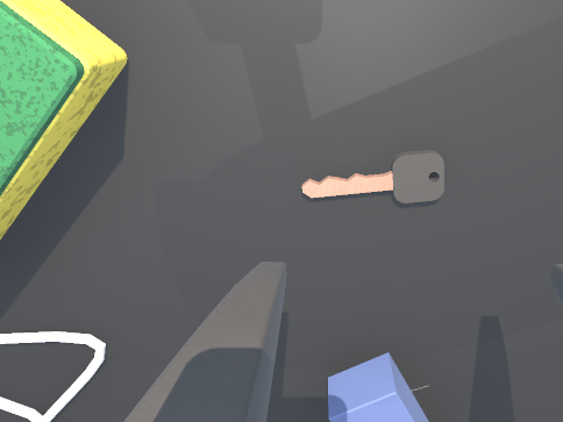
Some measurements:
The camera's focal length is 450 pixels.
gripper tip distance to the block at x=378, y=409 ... 8.5 cm
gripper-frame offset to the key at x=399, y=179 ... left 0.0 cm, up 0.8 cm and forward 4.6 cm
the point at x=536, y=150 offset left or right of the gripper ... right 5.1 cm
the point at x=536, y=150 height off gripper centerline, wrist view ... up 1.7 cm
